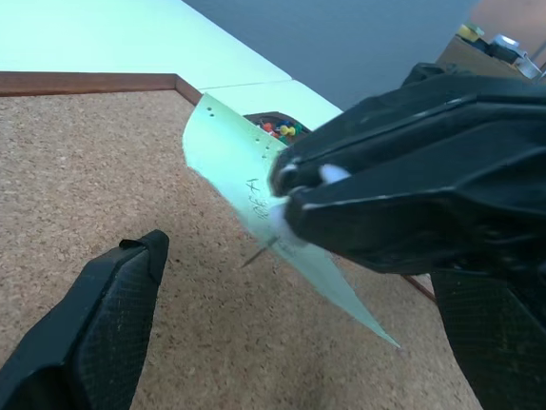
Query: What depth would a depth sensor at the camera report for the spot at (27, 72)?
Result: about 7.4 inches
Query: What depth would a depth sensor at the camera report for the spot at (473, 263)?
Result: about 2.2 inches
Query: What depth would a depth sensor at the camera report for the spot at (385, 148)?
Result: about 2.1 inches
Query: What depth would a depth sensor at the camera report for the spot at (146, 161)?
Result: about 7.2 inches
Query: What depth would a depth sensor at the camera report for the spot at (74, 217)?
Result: about 5.3 inches
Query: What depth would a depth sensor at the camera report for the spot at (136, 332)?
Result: about 3.0 inches
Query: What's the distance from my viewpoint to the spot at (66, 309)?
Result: about 2.4 inches
